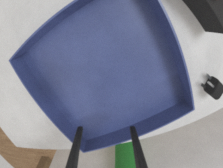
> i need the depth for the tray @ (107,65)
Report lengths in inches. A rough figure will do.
The tray @ (107,65) sits about 8 inches away.
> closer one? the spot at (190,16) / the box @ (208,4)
The box @ (208,4) is closer to the camera.
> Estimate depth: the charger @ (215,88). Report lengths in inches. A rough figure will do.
7 inches or so.
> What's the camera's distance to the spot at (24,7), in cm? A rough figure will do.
About 15 centimetres.
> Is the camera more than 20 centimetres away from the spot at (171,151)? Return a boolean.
True
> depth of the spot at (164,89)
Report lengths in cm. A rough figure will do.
I'd say 21 centimetres.
